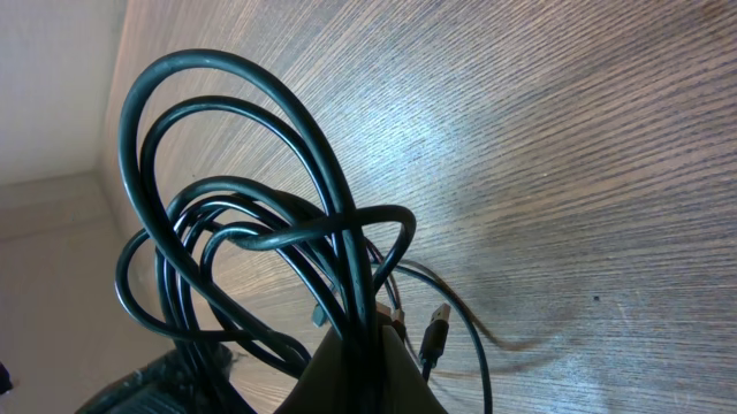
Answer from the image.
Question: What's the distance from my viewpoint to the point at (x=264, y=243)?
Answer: Depth: 8.7 centimetres.

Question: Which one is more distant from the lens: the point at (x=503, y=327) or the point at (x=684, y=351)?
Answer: The point at (x=503, y=327) is the farther one.

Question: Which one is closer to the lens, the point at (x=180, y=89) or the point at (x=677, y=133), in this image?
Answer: It's the point at (x=677, y=133).

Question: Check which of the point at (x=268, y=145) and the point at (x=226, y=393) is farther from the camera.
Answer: The point at (x=268, y=145) sits farther back.

